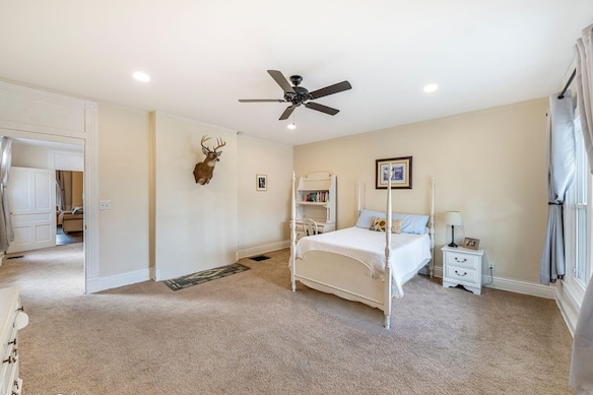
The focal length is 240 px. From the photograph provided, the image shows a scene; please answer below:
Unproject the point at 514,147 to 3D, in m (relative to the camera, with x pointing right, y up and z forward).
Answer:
(2.97, 0.67, 3.24)

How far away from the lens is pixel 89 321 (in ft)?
8.55

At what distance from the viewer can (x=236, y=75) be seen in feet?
8.47

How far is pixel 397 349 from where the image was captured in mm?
2083

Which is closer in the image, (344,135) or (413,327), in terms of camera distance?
(413,327)

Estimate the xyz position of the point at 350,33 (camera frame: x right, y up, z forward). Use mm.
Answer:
(427, 1278, 1912)

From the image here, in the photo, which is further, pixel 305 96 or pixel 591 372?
pixel 305 96

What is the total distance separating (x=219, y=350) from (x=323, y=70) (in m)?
2.78

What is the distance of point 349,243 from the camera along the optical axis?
3107 mm

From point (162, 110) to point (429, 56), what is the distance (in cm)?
351

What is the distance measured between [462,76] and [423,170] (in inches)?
69.6

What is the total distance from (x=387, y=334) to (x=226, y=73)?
304cm

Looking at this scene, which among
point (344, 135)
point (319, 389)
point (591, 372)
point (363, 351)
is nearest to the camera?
point (591, 372)

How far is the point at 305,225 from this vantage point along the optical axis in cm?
485

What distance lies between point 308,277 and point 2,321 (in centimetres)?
262

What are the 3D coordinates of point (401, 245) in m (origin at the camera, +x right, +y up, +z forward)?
(1.33, -0.61, 3.04)

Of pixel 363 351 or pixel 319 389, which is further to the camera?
pixel 363 351

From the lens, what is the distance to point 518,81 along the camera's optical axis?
8.64ft

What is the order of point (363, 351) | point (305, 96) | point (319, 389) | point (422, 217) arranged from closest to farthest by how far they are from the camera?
point (319, 389) → point (363, 351) → point (305, 96) → point (422, 217)

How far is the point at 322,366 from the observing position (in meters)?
1.90

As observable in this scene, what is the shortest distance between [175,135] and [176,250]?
71.7 inches

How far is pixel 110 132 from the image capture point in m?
3.48

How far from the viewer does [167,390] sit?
1.70m
